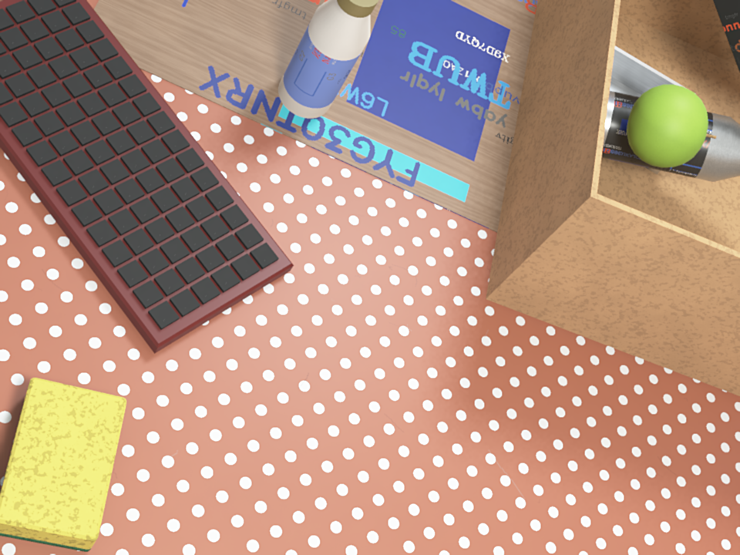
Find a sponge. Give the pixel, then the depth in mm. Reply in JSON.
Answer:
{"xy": [60, 465], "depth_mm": 753}

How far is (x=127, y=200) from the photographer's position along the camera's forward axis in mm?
872

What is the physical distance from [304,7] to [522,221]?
27.8 cm

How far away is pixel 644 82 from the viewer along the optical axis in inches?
44.07

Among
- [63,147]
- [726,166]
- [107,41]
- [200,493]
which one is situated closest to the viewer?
[200,493]

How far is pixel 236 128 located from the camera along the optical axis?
0.956 metres

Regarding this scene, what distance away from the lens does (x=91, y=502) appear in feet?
2.458

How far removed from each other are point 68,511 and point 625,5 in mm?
744

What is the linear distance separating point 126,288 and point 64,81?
0.176m

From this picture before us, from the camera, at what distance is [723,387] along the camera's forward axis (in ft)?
3.317

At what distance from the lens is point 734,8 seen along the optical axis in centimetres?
96.1

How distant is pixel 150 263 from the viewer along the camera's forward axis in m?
0.856

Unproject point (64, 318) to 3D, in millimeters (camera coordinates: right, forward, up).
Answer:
(-215, 832, -29)

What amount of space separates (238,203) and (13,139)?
17.2 cm

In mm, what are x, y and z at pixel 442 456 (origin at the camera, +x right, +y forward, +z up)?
(55, 890, -135)

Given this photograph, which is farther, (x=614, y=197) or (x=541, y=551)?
(x=614, y=197)

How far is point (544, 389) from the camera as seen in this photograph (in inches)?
37.41

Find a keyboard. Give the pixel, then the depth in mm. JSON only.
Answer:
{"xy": [124, 173], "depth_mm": 881}

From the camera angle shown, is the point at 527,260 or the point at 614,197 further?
the point at 614,197
